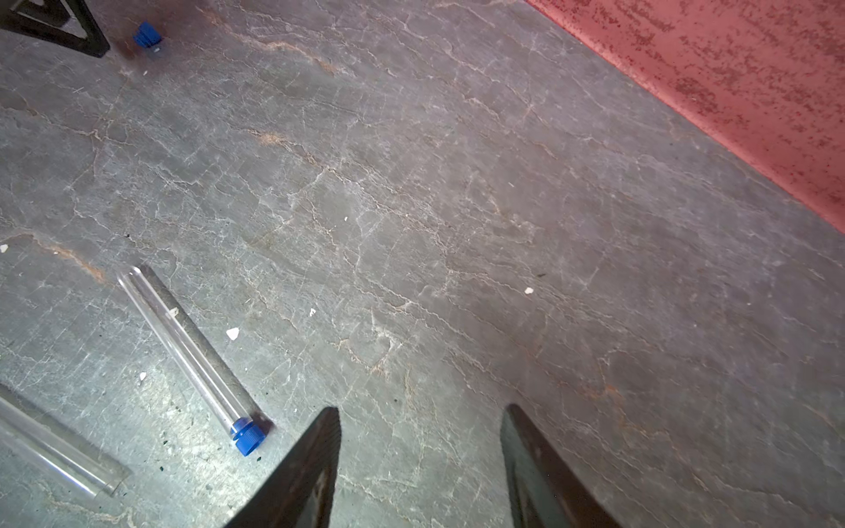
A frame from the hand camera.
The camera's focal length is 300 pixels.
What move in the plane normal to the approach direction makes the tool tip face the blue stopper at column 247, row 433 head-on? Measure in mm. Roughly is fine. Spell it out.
Left by one hundred fourteen millimetres; down by ninety-five millimetres.
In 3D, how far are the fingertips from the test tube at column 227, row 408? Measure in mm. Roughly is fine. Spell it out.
One hundred eighty-six millimetres.
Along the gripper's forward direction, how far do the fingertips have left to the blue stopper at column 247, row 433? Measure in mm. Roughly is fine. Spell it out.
Sixty-five millimetres.
